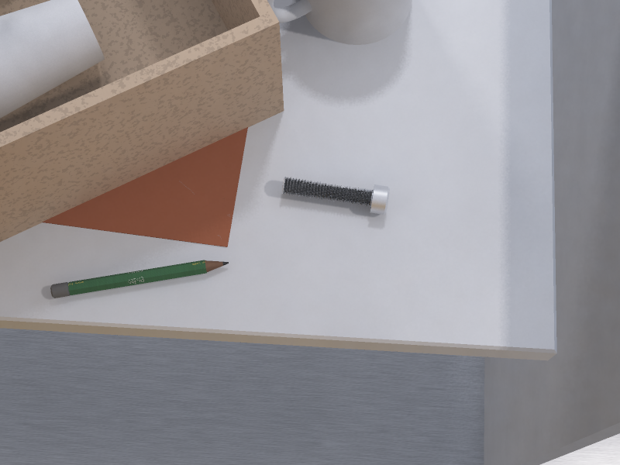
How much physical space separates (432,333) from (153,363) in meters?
0.962

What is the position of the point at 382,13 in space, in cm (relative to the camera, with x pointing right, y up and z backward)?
(4.8, 14.5, -66.7)

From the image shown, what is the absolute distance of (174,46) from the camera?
0.698 metres

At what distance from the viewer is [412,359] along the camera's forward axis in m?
1.542

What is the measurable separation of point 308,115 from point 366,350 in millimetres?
903

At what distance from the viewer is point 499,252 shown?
0.657m

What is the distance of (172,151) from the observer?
660mm

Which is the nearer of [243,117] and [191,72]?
[191,72]

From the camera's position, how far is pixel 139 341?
154.9 cm

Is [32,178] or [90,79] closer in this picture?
[32,178]

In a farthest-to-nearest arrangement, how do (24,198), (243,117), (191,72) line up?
(243,117)
(24,198)
(191,72)

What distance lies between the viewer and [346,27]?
0.681m

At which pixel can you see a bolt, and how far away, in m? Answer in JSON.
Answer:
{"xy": [340, 193], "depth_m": 0.655}

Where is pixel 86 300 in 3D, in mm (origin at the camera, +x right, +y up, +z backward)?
(-143, -43, -646)

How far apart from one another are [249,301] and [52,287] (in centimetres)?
12.5

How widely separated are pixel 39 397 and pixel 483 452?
26.37 inches

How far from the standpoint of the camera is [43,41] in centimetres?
63.6

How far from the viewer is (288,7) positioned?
682 mm
